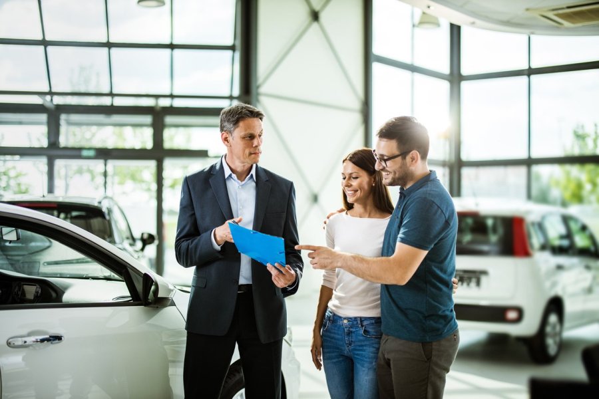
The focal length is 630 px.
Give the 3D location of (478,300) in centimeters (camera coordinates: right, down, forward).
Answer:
(158, 89, 556)

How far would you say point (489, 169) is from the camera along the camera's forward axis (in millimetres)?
12953

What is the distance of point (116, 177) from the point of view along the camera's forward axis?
10.2 metres

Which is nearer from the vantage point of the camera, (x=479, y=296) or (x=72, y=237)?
(x=72, y=237)

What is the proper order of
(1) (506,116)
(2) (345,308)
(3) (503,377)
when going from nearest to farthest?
(2) (345,308) → (3) (503,377) → (1) (506,116)

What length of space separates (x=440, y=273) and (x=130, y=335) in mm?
1319

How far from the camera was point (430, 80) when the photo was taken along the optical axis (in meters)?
13.0

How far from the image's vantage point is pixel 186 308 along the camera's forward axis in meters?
2.96

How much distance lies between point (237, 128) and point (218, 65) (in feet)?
27.9

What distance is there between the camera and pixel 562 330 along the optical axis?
232 inches

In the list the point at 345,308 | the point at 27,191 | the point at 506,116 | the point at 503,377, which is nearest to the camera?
the point at 345,308

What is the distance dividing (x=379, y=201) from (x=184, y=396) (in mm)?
1145

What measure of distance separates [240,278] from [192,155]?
7994mm

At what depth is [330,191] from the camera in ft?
36.9

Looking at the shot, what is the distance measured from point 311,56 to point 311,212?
2.77 metres

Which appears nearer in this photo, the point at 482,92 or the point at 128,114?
the point at 128,114

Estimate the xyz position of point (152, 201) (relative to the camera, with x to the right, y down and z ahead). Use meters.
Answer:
(-2.42, 0.03, 10.40)

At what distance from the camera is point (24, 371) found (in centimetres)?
237

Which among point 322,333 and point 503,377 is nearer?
point 322,333

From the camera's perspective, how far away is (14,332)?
238 centimetres

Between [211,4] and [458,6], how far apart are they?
6087mm

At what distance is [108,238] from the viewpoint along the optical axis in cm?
551

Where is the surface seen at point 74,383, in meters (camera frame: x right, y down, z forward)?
(-0.89, 0.73, 2.48)
